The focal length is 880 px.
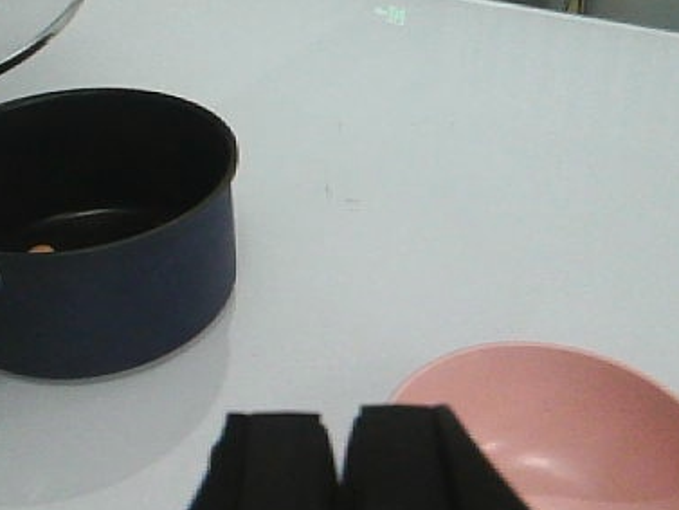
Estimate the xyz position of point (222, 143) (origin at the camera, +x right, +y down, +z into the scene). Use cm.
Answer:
(-6.4, -6.1, 48.2)

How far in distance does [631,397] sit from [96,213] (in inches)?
13.46

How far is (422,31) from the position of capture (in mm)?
838

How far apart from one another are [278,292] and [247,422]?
0.402 m

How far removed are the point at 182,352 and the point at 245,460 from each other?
0.374 metres

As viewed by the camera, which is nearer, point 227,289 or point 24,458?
point 24,458

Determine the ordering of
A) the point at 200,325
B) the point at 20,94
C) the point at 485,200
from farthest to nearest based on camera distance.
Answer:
the point at 20,94, the point at 485,200, the point at 200,325

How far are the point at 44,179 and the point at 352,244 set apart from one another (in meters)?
0.192

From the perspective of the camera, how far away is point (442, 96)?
0.723 m

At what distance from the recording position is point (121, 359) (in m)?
0.443

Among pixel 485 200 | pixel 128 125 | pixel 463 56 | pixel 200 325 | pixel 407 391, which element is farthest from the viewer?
pixel 463 56

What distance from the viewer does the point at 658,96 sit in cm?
72.7

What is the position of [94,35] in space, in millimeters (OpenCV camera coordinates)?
(-230, -206, 824)

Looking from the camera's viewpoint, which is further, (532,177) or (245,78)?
(245,78)

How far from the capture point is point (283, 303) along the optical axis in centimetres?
50.1

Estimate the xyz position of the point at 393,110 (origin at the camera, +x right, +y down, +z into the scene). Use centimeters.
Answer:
(4.3, -11.4, 70.1)

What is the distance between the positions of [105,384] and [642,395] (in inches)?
9.98

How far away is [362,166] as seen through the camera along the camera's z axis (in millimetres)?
628

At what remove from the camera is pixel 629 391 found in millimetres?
378

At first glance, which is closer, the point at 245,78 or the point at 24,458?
the point at 24,458

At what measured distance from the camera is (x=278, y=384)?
0.449 m

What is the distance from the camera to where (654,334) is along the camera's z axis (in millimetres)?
487

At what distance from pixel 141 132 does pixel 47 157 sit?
0.190 feet
